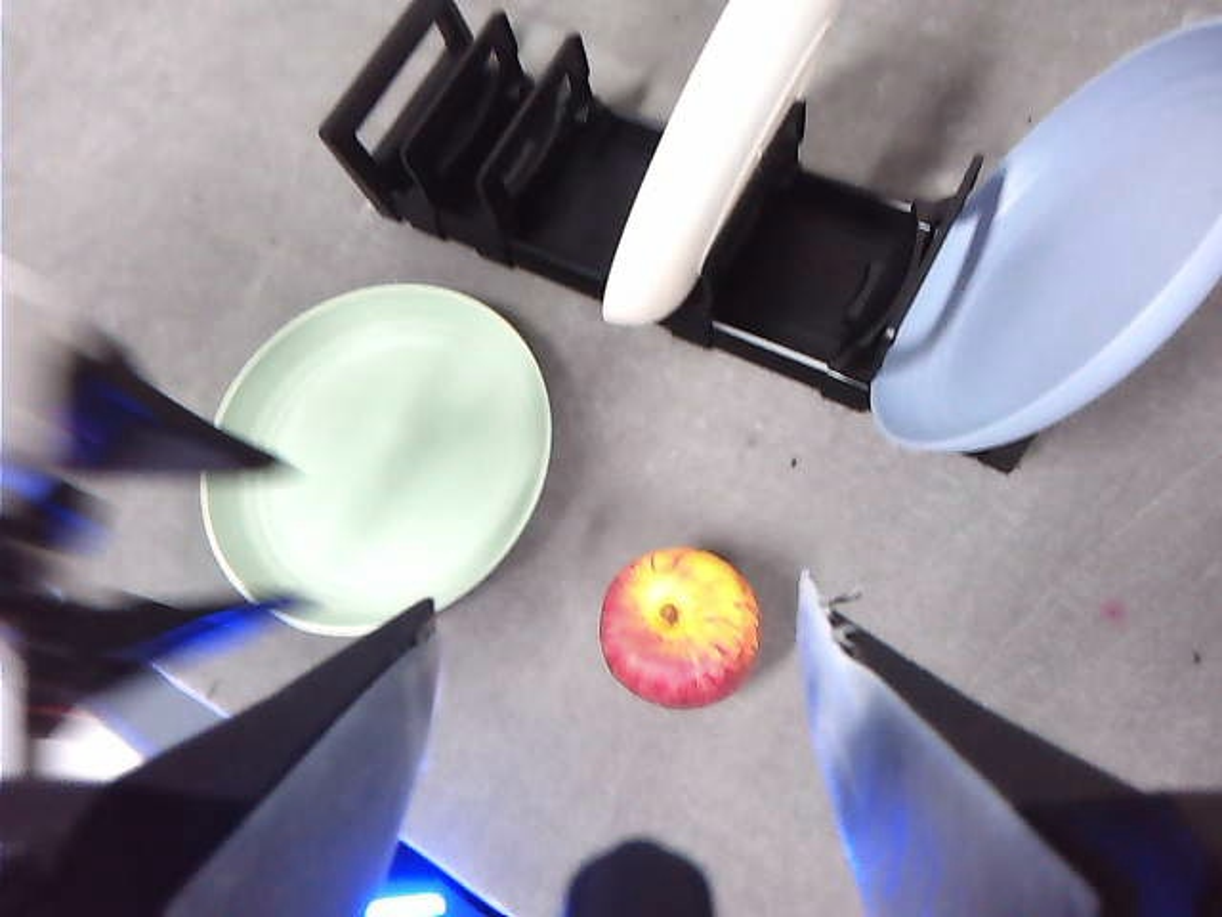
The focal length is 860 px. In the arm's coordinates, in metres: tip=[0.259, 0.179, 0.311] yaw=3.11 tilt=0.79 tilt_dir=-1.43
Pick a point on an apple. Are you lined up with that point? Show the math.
Apple: at (682, 623)
Spot straight below the gripper: (724, 758)
Offset right in the image ~ -0.013 m
Offset up in the image ~ 0.050 m
Image right, in the arm's axes = (cos(yaw), sin(yaw)) = (cos(3.11), sin(3.11)) = (-1.000, 0.032)
Image up, in the arm's axes = (-sin(yaw), cos(yaw)) = (-0.032, -1.000)
Move = offset right * image right + offset up * image up = -0.013 * (-1.000, 0.032) + 0.050 * (-0.032, -1.000) = (0.011, -0.050) m
Goal = tip + move = (0.259, 0.179) + (0.011, -0.050) = (0.270, 0.129) m
Length of the move = sqrt(0.011**2 + (-0.050)**2) = 0.051 m
Lined up (within 0.02 m)? 0.051 >= 0.02, so no
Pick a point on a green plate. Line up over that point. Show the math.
Green plate: at (384, 449)
Spot straight below the gripper: (724, 758)
Offset right in the image ~ -0.185 m
Offset up in the image ~ 0.163 m
Image right, in the arm's axes = (cos(yaw), sin(yaw)) = (cos(3.11), sin(3.11)) = (-1.000, 0.032)
Image up, in the arm's axes = (-sin(yaw), cos(yaw)) = (-0.032, -1.000)
Move = offset right * image right + offset up * image up = -0.185 * (-1.000, 0.032) + 0.163 * (-0.032, -1.000) = (0.180, -0.169) m
Goal = tip + move = (0.259, 0.179) + (0.180, -0.169) = (0.439, 0.010) m
Length of the move = sqrt(0.180**2 + (-0.169)**2) = 0.247 m
Lined up already (within 0.02 m)? 0.247 >= 0.02, so no
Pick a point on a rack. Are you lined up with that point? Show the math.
Rack: at (575, 191)
Spot straight below the gripper: (724, 758)
Offset right in the image ~ -0.078 m
Offset up in the image ~ 0.320 m
Image right, in the arm's axes = (cos(yaw), sin(yaw)) = (cos(3.11), sin(3.11)) = (-1.000, 0.032)
Image up, in the arm's axes = (-sin(yaw), cos(yaw)) = (-0.032, -1.000)
Move = offset right * image right + offset up * image up = -0.078 * (-1.000, 0.032) + 0.320 * (-0.032, -1.000) = (0.068, -0.322) m
Goal = tip + move = (0.259, 0.179) + (0.068, -0.322) = (0.327, -0.143) m
Length of the move = sqrt(0.068**2 + (-0.322)**2) = 0.329 m
Lined up (within 0.02 m)? 0.329 >= 0.02, so no
